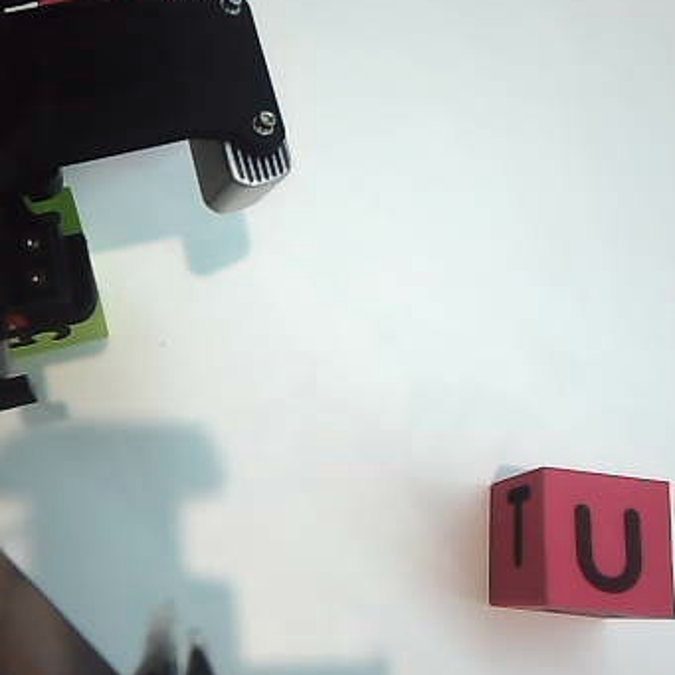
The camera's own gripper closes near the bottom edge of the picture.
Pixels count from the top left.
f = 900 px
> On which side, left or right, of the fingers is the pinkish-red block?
right
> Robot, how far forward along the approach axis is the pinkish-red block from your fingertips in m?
0.181
